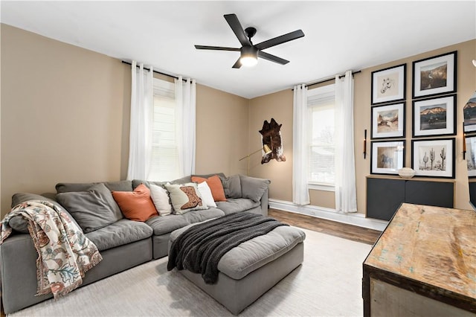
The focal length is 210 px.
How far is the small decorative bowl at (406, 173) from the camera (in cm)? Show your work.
Opposite edges: (398, 172), (415, 173)
Actual size ≈ 25.4 cm
Size in pixels = √((415 − 398)² + (173 − 172)²) = 17 px
Distance = focal length × actual size / size in pixels = 210 × 25.4 / 17 = 313.8 cm
